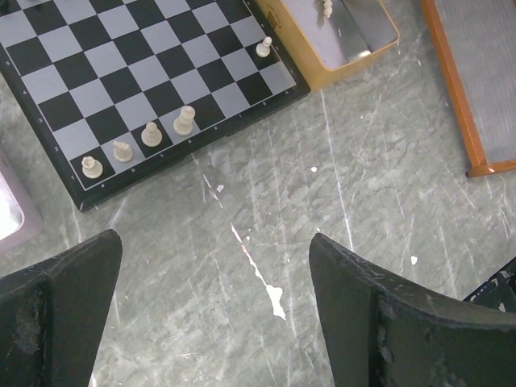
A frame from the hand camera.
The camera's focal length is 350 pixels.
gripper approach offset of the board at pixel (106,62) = 0.246 meters
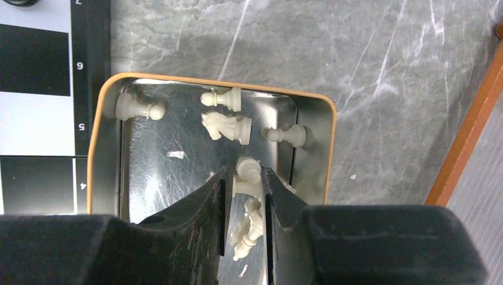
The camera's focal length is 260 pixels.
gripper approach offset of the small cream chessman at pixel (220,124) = 0.031 meters
